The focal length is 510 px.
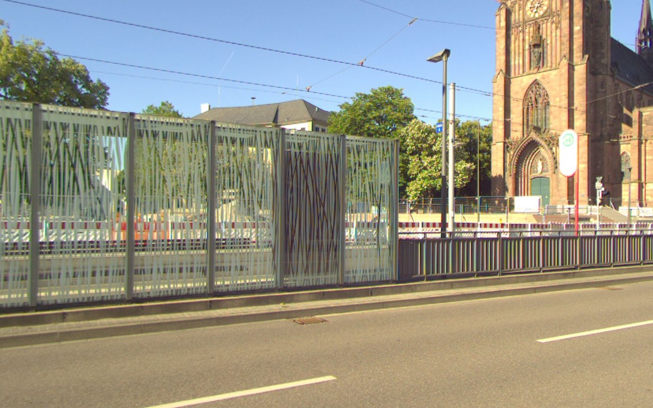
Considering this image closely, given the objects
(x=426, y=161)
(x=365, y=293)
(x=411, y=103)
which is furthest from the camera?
(x=411, y=103)

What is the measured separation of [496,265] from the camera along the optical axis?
1119 cm

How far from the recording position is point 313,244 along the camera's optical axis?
8906 mm

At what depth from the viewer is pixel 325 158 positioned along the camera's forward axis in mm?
9096

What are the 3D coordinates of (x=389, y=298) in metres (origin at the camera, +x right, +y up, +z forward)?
(1.10, -1.61, 8.91)

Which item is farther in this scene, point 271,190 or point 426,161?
point 426,161

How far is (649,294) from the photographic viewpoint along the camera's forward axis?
9660 mm

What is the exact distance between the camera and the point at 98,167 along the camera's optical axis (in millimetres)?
7153

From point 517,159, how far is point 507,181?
140 inches

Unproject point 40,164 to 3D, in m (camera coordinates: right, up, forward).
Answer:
(-3.81, 0.51, 6.75)

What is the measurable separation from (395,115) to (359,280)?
2407 inches

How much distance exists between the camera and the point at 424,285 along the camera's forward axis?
995cm

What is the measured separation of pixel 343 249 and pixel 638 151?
74.0 metres

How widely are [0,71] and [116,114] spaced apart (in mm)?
51617

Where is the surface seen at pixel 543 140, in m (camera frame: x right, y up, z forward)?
(29.21, 8.22, 67.65)

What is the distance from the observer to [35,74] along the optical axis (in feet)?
177

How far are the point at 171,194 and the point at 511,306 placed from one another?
5805mm

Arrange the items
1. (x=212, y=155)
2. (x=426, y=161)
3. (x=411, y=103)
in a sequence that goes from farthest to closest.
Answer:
(x=411, y=103)
(x=426, y=161)
(x=212, y=155)

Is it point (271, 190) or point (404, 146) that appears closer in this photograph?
point (271, 190)

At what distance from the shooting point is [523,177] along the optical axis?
2829 inches

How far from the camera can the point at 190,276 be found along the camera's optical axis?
304 inches

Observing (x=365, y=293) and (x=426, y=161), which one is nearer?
(x=365, y=293)

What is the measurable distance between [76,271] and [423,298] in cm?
579
